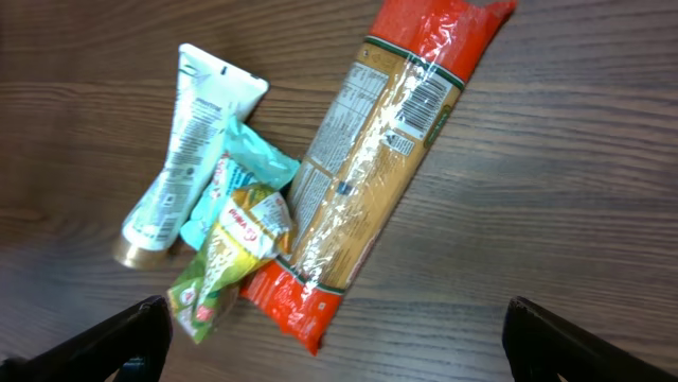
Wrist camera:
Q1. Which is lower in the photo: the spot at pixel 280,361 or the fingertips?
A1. The spot at pixel 280,361 is lower in the photo.

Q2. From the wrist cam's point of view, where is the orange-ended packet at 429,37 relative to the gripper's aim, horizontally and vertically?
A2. Just 62 mm to the right and 68 mm up.

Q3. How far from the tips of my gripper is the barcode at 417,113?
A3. Roughly 179 mm.

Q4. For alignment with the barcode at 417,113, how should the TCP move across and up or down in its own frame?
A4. The in-plane displacement from the gripper axis to the barcode at 417,113 amounts to 56 mm to the right and 20 mm up.

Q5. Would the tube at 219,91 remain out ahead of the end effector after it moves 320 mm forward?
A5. nope

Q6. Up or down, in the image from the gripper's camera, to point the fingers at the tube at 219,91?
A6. Shift up.

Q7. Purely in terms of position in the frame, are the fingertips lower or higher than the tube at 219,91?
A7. In the frame, the fingertips appear lower than the tube at 219,91.

